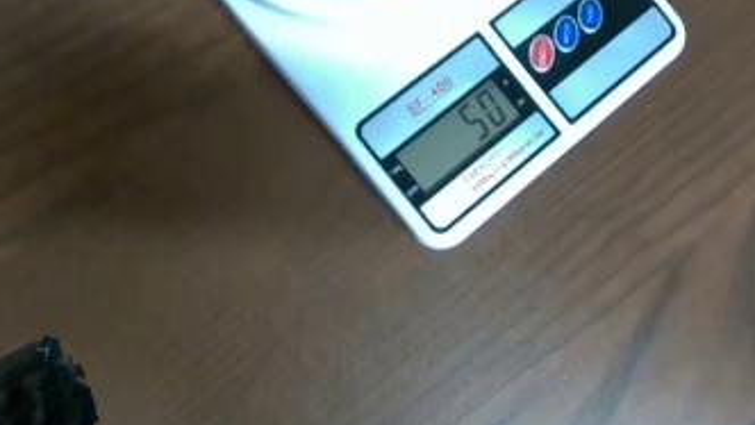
- camera depth of the scale at (x=460, y=67): 12 inches
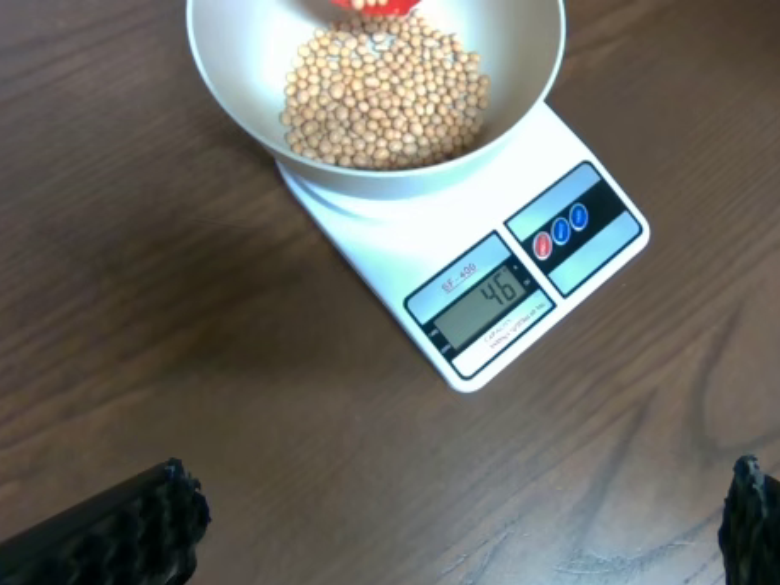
- camera depth of the scale at (x=485, y=255): 12 inches
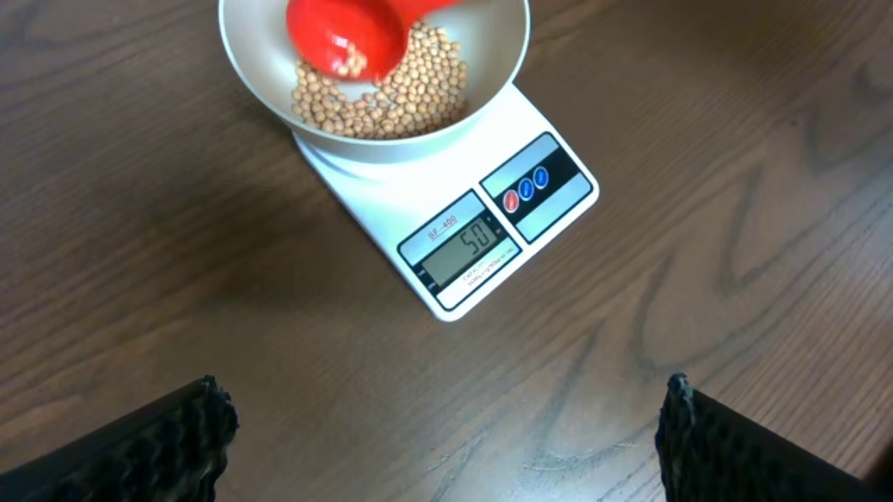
- camera depth of the bowl at (x=484, y=23): 11 inches
